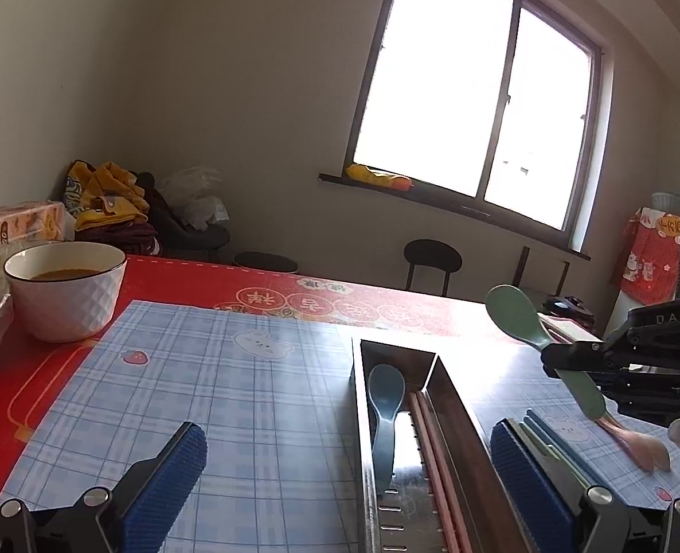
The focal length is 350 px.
Q1. Which object lies further away from the lens, the spot at pixel (290, 139) or the spot at pixel (218, 392)? Answer in a sentence.
A1. That would be the spot at pixel (290, 139).

Q2. Find the depth of the spot at pixel (329, 246). Tell me briefly.
A2. 137.6 cm or so.

Q3. Please report the distance between the lens and the spot at pixel (563, 545). Tell me briefly.
A3. Approximately 4.9 cm.

Q4. Would you say the spot at pixel (88, 178) or the spot at pixel (262, 32) is farther from the camera? Answer in a sentence.
A4. The spot at pixel (262, 32) is more distant.

Q5. The spot at pixel (88, 178) and the spot at pixel (218, 392): distance? Answer in a sentence.
A5. I get 83.9 cm.

Q6. depth from camera for the spot at pixel (347, 530)
Answer in a sentence.
A6. The depth is 16.6 cm.

Q7. From the spot at pixel (290, 139), how far is the spot at pixel (329, 246)? Answer in a sentence.
A7. I get 44.5 cm.

Q8. Length of the straight line joining the spot at pixel (262, 32) and the spot at pixel (563, 545)? Answer in a sentence.
A8. I'd say 148.4 cm.

